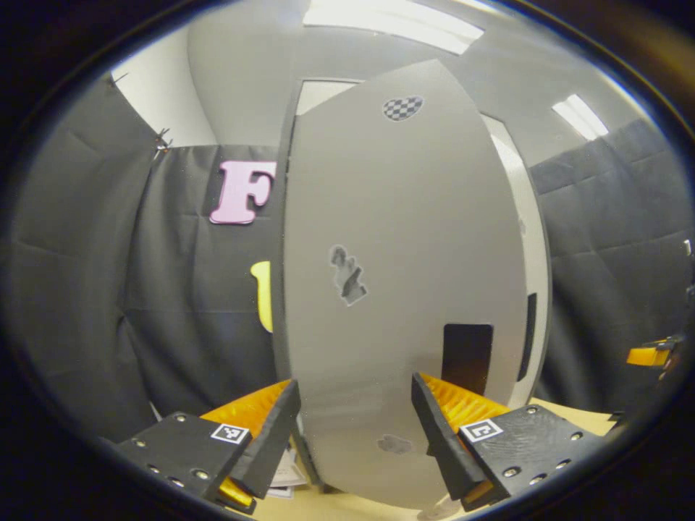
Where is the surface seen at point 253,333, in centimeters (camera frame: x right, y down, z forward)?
(-35.8, 31.5, 78.5)

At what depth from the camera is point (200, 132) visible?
151.9 centimetres

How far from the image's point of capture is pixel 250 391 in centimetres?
71.1

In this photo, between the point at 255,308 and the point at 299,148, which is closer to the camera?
the point at 299,148

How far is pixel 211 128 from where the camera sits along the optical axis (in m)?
1.740

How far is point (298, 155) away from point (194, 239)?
2.307 feet

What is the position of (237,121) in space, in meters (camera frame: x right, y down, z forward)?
(-1.123, -1.616, 1.764)

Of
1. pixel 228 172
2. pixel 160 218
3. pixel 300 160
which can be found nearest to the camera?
pixel 300 160

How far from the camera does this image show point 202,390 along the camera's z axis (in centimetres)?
62.2

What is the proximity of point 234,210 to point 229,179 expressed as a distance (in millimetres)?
175

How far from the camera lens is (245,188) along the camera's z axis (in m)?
0.893

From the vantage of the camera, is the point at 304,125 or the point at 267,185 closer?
the point at 304,125

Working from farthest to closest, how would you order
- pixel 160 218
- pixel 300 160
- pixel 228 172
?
pixel 228 172 → pixel 160 218 → pixel 300 160

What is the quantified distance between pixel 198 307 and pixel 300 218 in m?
0.699

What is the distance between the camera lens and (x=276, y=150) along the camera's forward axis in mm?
993

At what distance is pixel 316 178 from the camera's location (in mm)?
281

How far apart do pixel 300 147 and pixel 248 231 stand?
66.0cm

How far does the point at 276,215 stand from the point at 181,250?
2.252ft

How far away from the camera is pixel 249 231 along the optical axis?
882mm

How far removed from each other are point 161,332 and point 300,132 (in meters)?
0.857

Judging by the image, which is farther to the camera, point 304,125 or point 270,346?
point 270,346

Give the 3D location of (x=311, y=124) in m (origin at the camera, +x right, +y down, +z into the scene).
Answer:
(-0.057, -0.247, 0.307)

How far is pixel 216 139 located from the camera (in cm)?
196.3
